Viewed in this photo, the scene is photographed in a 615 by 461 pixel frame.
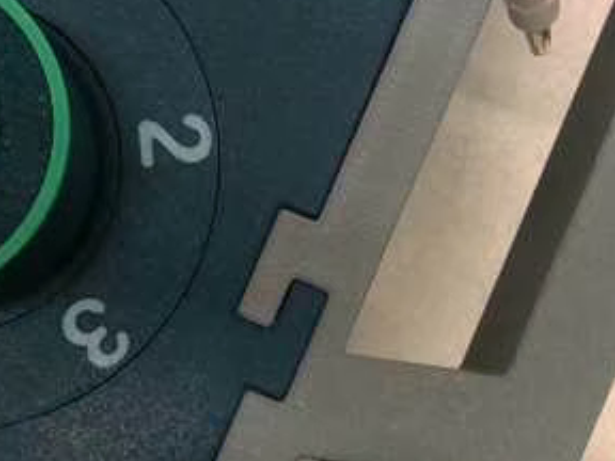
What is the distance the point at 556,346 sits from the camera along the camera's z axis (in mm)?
111

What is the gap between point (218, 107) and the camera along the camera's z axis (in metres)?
0.115

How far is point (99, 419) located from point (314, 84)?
0.163 ft

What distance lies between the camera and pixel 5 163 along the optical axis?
100 mm

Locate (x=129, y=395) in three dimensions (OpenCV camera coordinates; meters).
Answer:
(-0.022, 0.021, 0.111)

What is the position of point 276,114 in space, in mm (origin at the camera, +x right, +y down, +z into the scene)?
(-4, -14, 115)

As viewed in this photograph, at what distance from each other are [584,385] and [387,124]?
0.132 ft

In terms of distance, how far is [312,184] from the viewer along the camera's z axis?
0.374ft

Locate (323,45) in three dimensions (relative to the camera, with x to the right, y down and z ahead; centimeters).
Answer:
(0.2, -2.3, 11.6)

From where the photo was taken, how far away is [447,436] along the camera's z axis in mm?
110

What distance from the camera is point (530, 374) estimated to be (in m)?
0.111

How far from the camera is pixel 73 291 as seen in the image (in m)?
0.112

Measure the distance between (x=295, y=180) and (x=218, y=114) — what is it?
13 mm

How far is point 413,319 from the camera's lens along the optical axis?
0.197 metres

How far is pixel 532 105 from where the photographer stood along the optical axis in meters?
0.204

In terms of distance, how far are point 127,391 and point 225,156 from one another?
32 mm

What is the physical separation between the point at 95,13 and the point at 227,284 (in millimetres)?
38
